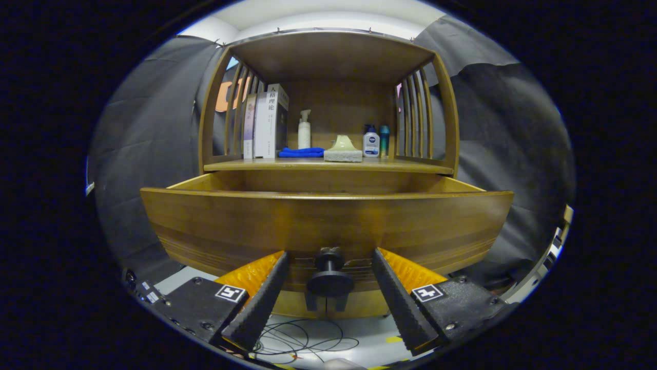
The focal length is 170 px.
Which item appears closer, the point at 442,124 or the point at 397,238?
the point at 397,238

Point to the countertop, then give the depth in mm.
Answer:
(328,165), 275 mm

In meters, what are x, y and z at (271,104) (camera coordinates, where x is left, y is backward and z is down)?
(0.181, -0.399, -0.279)

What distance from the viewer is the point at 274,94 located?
1.286 feet

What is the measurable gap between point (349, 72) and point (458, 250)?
0.654 metres

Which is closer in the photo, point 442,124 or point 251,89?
point 251,89

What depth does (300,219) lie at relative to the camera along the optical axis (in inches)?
5.37

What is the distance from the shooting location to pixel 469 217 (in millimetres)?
146

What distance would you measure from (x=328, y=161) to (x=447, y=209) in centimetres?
22.3

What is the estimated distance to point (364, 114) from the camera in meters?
0.571

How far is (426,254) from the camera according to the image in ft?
0.509

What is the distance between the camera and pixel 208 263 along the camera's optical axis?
0.496ft

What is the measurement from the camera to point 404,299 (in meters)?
0.062

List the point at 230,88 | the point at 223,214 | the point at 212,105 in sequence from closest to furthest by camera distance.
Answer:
the point at 223,214 → the point at 212,105 → the point at 230,88

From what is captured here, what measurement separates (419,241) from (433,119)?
98.9 centimetres

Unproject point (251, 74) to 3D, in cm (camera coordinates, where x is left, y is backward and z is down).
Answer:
(28.1, -37.8, -44.5)

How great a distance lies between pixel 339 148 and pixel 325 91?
428 mm

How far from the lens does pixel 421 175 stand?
38.0cm

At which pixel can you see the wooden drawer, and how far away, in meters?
[328, 225], 0.139 meters
